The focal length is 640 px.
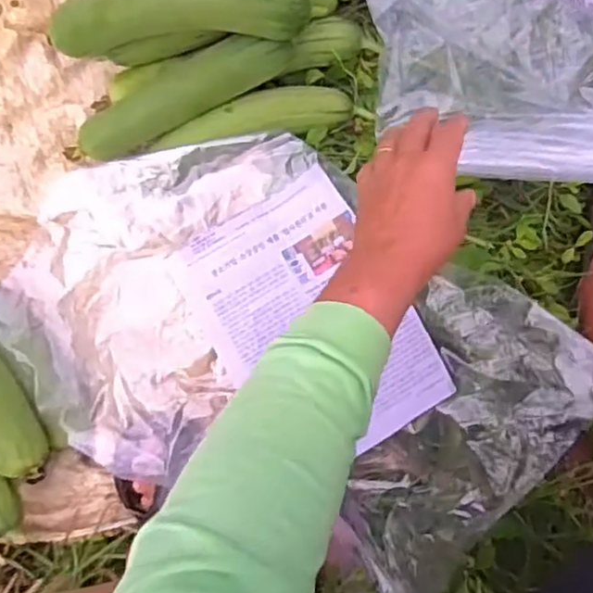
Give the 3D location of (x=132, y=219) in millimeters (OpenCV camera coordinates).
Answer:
(-170, -85, 711)

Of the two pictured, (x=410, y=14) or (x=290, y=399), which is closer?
(x=290, y=399)

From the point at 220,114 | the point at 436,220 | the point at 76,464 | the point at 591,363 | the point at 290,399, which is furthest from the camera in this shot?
the point at 76,464

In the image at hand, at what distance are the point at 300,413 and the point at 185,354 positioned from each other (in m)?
0.38

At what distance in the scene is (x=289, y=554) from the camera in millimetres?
310

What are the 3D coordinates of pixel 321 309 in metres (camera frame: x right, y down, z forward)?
(0.018, 0.007, 0.390)

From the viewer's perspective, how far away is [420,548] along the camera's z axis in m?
0.62

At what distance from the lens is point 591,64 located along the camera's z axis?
604 mm

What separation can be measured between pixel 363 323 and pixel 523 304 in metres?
0.24

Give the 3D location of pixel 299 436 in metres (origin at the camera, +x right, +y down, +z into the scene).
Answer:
(0.004, 0.069, 0.330)

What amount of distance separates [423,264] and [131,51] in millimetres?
428

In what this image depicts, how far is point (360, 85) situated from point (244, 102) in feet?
0.42

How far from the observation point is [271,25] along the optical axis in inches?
22.34

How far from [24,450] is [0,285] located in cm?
18.4

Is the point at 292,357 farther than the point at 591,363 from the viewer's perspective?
No

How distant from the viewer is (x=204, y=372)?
2.274 feet

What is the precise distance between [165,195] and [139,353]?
167 mm

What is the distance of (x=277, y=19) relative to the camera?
0.56 metres

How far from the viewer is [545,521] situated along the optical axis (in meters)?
0.65

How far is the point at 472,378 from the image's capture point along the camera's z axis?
0.59 metres

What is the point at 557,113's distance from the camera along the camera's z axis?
598 mm

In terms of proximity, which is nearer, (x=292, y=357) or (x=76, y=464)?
(x=292, y=357)

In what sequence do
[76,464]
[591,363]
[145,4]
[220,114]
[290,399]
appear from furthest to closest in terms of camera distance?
[76,464] > [220,114] > [145,4] > [591,363] > [290,399]
